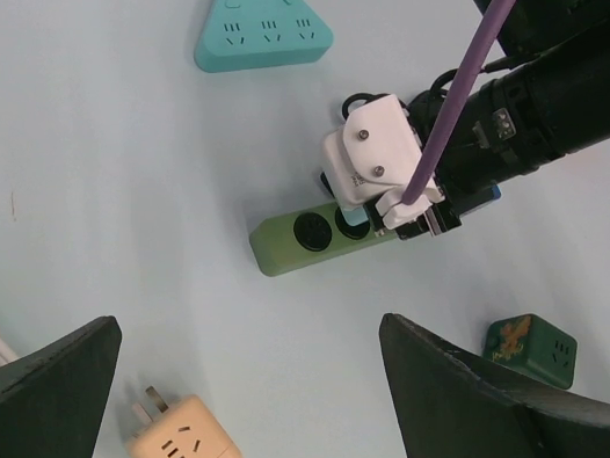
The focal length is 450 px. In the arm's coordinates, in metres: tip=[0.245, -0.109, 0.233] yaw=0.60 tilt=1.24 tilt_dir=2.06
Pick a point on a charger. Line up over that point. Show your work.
Charger: at (183, 449)
Going straight down, the gripper lands at: (161, 389)
Gap right in the image ≈ 0.010 m
Gap up in the image ≈ -0.043 m
Image right, in the arm's axes = (cos(yaw), sin(yaw)) = (cos(0.60), sin(0.60)) = (0.825, 0.565)
Image up, in the arm's axes = (-sin(yaw), cos(yaw)) = (-0.565, 0.825)
Move = gap right × image right + gap up × image up = 0.010 × (0.825, 0.565) + (-0.043) × (-0.565, 0.825) = (0.033, -0.030) m
Goal = tip + move = (0.245, -0.109) + (0.033, -0.030) = (0.278, -0.139) m
Length of the move = √(0.033² + (-0.030)²) = 0.045 m
Lined up to begin with (within 0.02 m)? 0.045 ≥ 0.02, so no
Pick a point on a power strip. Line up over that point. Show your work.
Power strip: at (255, 28)
Going straight down, the gripper lands at: (161, 389)
Gap right in the image ≈ 0.065 m
Gap up in the image ≈ 0.350 m
Image right, in the arm's axes = (cos(yaw), sin(yaw)) = (cos(0.60), sin(0.60)) = (0.825, 0.565)
Image up, in the arm's axes = (-sin(yaw), cos(yaw)) = (-0.565, 0.825)
Move = gap right × image right + gap up × image up = 0.065 × (0.825, 0.565) + 0.350 × (-0.565, 0.825) = (-0.144, 0.325) m
Goal = tip + move = (0.245, -0.109) + (-0.144, 0.325) = (0.101, 0.216) m
Length of the move = √((-0.144)² + 0.325²) = 0.355 m
Lined up to begin with (within 0.02 m)? 0.355 ≥ 0.02, so no
